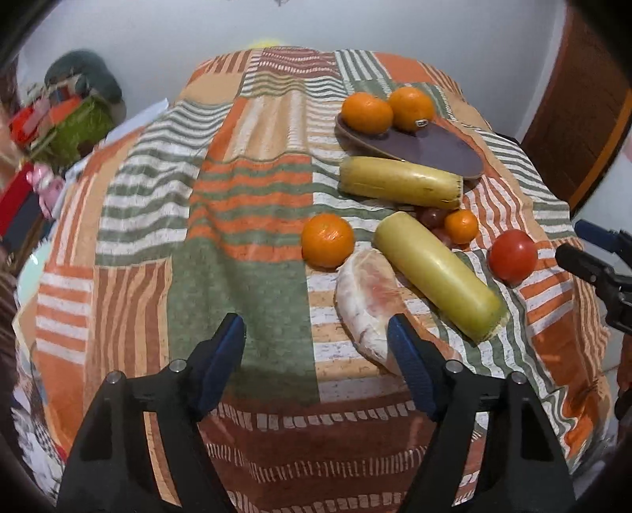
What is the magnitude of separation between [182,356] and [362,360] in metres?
0.111

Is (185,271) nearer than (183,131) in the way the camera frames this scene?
Yes

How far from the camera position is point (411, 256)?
6.01 inches

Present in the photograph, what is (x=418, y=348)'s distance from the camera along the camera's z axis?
8.0 cm

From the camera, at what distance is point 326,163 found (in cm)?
23.2

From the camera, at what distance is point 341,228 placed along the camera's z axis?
15.8cm

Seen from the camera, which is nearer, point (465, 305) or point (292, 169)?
point (465, 305)

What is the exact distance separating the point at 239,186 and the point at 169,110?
0.213 m

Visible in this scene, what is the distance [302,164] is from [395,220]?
0.105 metres

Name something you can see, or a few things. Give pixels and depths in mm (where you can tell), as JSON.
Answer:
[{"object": "wooden door", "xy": [581, 114]}, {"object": "pomelo wedge", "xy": [365, 302], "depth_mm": 133}, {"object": "loose orange", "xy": [328, 240], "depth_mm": 154}]

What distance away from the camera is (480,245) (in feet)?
0.626

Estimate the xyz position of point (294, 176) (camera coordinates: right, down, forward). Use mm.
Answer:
(-20, -70, 209)

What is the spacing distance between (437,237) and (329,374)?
13.1 cm

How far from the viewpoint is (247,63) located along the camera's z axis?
0.369m

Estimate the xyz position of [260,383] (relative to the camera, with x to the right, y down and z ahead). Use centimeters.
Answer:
(-3.0, 6.9, 11.4)

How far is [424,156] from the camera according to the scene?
25.3 cm

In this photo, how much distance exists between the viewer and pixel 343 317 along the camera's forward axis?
5.41 inches

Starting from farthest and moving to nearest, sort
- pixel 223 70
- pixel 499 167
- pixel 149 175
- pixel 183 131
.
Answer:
1. pixel 223 70
2. pixel 499 167
3. pixel 183 131
4. pixel 149 175
